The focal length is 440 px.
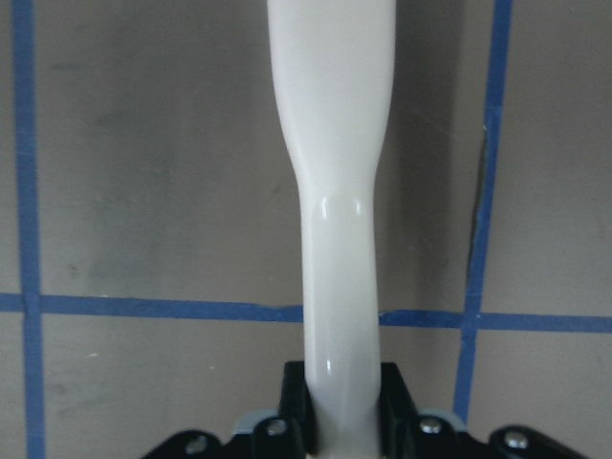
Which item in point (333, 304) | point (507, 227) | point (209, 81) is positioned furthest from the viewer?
point (507, 227)

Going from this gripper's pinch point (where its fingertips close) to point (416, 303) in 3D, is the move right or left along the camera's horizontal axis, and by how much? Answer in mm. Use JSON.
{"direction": "right", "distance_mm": 48}

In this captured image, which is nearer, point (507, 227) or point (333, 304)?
point (333, 304)

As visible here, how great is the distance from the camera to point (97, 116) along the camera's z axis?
0.721 feet

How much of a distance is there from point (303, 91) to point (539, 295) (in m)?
0.193

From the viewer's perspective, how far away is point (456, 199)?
23.9 cm

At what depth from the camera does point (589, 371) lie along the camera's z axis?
0.263m

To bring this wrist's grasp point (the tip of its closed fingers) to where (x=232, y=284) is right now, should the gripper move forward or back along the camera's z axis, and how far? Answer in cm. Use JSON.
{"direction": "forward", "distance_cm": 7.8}

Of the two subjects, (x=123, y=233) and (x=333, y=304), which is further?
(x=123, y=233)

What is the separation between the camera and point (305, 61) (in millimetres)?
141

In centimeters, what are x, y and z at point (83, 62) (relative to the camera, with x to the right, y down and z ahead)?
(-11.2, -8.0, 21.5)

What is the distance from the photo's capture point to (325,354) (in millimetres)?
135

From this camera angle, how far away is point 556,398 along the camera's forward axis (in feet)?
0.866

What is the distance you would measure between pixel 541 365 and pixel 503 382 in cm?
2.5

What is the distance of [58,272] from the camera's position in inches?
9.03

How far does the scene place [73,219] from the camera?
22.6 cm

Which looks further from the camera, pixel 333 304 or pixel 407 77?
pixel 407 77

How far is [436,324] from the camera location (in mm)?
250

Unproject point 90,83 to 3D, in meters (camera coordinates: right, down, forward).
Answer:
(-0.109, -0.070, 0.217)

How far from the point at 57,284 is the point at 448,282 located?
210 mm

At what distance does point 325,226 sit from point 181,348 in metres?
0.143

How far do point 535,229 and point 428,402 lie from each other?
0.381 ft

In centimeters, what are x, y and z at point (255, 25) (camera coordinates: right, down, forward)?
(-2.8, -10.0, 21.9)

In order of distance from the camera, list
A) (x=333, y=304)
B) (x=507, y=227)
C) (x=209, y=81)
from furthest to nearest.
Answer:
(x=507, y=227)
(x=209, y=81)
(x=333, y=304)

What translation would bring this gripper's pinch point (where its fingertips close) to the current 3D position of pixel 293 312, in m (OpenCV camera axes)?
(-0.021, -0.013, 0.083)

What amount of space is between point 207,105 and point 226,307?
0.106m

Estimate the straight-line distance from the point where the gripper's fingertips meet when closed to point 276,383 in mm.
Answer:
98
